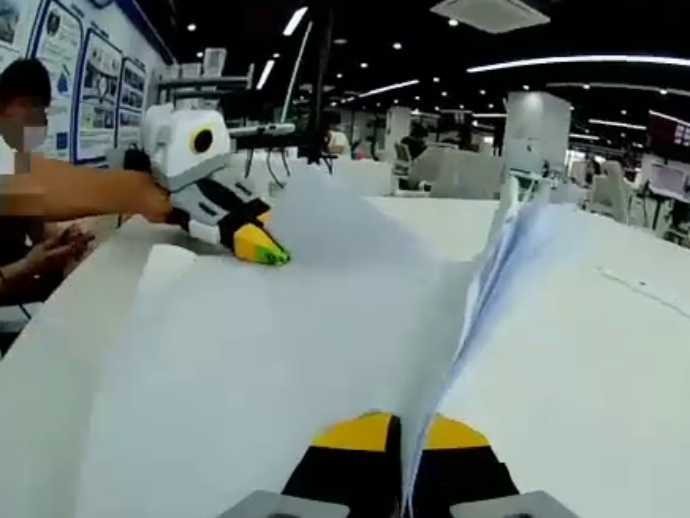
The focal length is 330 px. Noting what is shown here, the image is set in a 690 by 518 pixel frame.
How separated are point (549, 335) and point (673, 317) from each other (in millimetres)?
174

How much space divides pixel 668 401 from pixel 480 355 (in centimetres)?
12.5

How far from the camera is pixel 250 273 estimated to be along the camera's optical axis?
0.275 meters

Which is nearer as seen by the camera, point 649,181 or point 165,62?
point 649,181

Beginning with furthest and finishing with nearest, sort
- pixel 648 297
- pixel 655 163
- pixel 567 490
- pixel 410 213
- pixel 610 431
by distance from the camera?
pixel 655 163, pixel 410 213, pixel 648 297, pixel 610 431, pixel 567 490

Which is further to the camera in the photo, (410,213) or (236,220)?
(410,213)

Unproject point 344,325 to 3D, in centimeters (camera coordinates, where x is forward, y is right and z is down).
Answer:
(20.2, -0.1, 4.1)

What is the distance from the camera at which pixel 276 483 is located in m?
0.095

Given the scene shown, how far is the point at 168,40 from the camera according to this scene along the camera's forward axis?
376.8cm

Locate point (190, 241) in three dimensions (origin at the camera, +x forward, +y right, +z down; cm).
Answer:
(35.0, -17.7, -2.0)

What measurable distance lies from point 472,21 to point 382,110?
8.638ft

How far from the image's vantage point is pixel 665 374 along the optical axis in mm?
129

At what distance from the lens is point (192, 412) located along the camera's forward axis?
123 mm

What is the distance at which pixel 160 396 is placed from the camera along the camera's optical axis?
0.129m

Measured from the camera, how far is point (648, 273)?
12.40 inches

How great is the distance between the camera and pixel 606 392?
129 mm

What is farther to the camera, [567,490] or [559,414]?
[559,414]

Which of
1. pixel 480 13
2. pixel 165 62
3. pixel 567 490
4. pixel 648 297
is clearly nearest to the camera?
pixel 567 490

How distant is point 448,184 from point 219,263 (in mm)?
2098

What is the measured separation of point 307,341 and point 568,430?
0.144 metres

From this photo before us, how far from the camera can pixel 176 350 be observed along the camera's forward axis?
0.164 m

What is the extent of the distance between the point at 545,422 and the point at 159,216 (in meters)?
0.372

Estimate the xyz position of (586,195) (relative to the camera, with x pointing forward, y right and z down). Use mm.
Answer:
(2917, 2621, -727)
